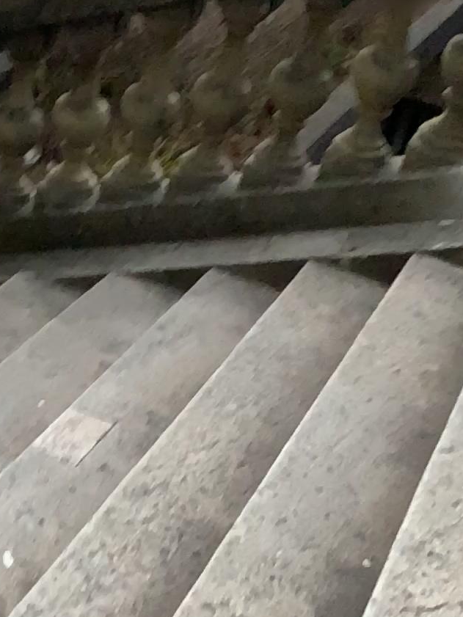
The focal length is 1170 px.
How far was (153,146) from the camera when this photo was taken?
13.9ft

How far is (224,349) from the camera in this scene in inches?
135

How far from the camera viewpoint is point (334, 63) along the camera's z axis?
3.88 meters

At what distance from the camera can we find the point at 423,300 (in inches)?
136

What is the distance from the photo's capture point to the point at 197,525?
8.40ft

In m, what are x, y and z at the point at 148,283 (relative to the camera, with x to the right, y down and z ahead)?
(-0.29, -0.09, 4.11)

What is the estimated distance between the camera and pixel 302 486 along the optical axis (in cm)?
255

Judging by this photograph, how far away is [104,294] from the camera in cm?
405

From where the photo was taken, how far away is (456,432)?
2.60 meters

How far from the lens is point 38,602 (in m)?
2.25
